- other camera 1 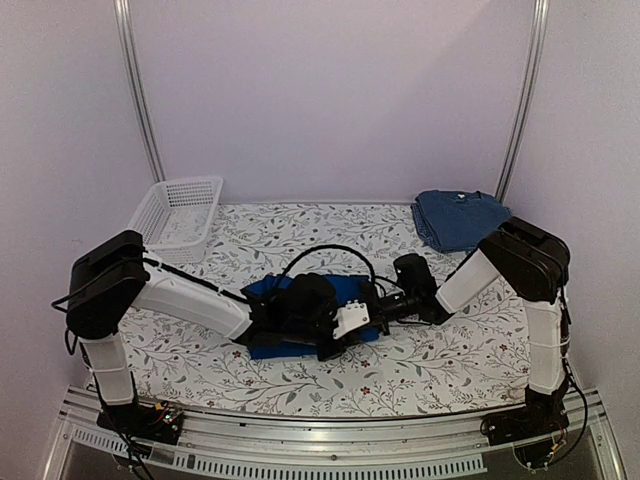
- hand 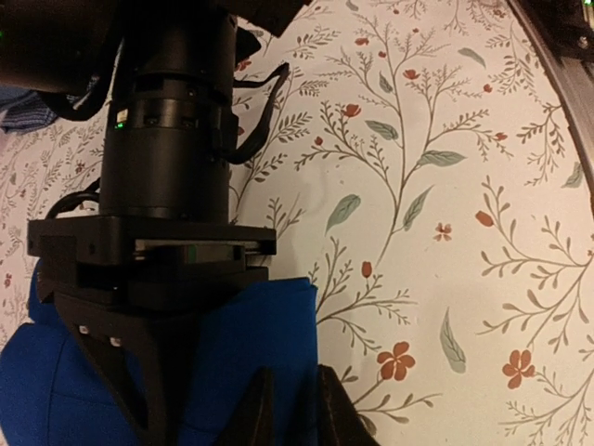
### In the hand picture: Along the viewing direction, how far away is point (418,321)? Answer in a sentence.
Looking through the camera, point (418,321) is about 13.8 cm away.

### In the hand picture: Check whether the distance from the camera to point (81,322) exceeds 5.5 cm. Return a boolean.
True

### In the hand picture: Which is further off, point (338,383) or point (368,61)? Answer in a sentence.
Comparing point (368,61) and point (338,383), the more distant object is point (368,61).

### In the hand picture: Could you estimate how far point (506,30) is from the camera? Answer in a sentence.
The distance from the camera to point (506,30) is 20.2 cm.

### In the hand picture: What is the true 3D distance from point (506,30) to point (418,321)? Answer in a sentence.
In the real scene, point (506,30) and point (418,321) are separated by 26.0 cm, point to point.

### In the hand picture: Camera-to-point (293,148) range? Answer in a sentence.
From where the picture was taken, point (293,148) is about 19.7 cm away.

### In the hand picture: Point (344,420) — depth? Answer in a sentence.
The camera's distance to point (344,420) comes out to 6.3 cm.

